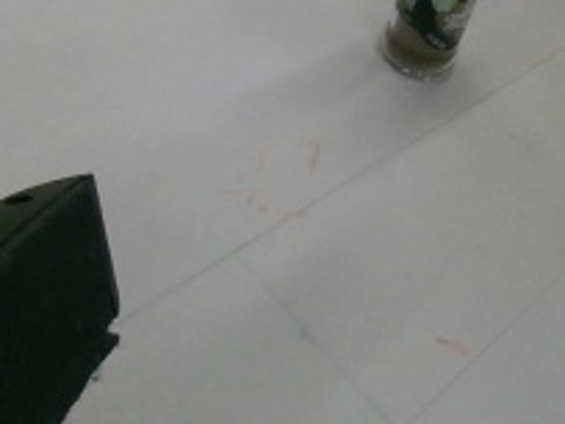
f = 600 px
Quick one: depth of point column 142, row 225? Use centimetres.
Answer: 24.0 centimetres.
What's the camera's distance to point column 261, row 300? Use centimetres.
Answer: 22.5 centimetres.
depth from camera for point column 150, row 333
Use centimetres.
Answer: 21.4 centimetres.
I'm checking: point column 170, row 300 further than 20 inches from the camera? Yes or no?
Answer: No.
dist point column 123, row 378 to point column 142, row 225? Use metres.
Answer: 0.061 metres.
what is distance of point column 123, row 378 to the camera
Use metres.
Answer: 0.204 metres.
